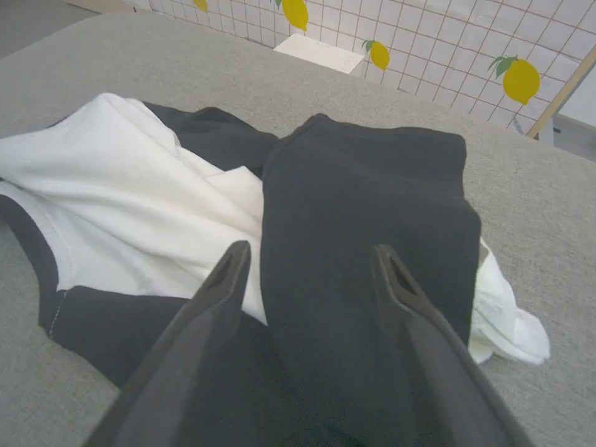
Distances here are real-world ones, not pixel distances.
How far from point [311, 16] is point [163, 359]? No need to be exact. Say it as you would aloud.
Nine hundred fifty-one millimetres
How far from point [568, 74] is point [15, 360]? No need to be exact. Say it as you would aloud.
Nine hundred forty-three millimetres
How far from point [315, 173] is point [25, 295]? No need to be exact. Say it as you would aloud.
One hundred ninety-six millimetres
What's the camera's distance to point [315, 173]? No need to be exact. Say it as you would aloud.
One hundred seventy-five millimetres
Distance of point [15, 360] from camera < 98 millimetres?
No
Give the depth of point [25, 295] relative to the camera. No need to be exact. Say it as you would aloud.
One hundred eighty-seven millimetres
